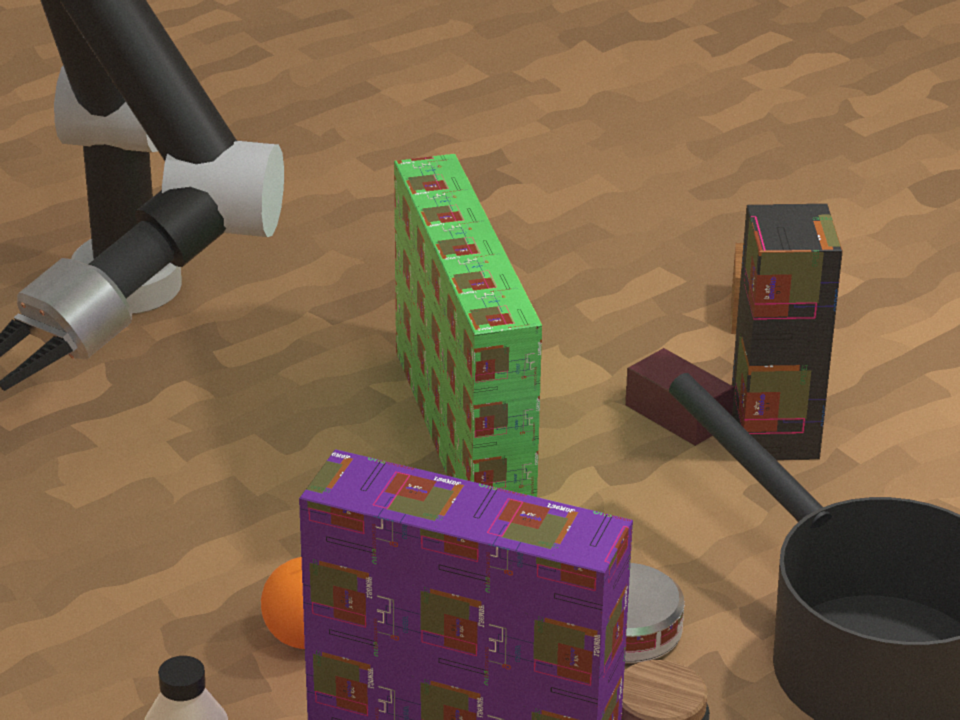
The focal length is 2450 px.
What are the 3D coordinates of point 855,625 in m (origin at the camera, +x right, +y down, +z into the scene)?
(0.285, 0.202, 1.860)

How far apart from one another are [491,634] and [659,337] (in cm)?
68.8

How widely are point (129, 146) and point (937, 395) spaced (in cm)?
73.4

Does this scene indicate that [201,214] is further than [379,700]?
Yes

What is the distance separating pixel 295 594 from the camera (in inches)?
70.83

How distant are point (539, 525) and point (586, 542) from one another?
0.109ft

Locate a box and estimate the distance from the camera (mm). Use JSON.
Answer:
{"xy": [786, 326], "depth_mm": 1966}

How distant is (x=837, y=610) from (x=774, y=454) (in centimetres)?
20.0

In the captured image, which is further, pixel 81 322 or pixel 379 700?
pixel 81 322

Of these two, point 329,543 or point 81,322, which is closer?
point 329,543

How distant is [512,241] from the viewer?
232.9cm

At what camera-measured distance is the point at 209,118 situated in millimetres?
1952

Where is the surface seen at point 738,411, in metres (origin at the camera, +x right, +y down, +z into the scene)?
(0.216, 0.043, 2.049)

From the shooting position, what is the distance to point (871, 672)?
172.4 cm

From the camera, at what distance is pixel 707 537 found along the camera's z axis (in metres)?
1.96

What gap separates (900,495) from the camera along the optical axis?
2.00m

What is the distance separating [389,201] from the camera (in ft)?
7.84

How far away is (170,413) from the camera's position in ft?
6.85
